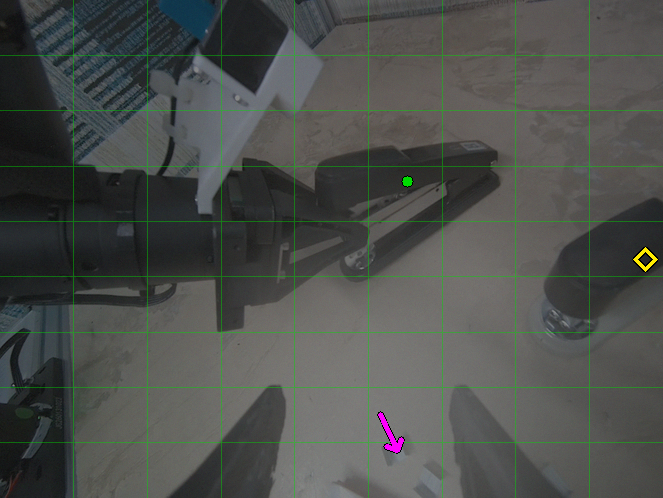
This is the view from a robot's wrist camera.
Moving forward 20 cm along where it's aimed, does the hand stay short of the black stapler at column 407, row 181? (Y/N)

N

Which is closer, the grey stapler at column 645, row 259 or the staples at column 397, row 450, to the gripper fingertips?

the staples

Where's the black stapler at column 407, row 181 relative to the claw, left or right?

right

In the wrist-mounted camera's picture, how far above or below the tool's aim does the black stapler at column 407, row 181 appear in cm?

up 3.5 cm

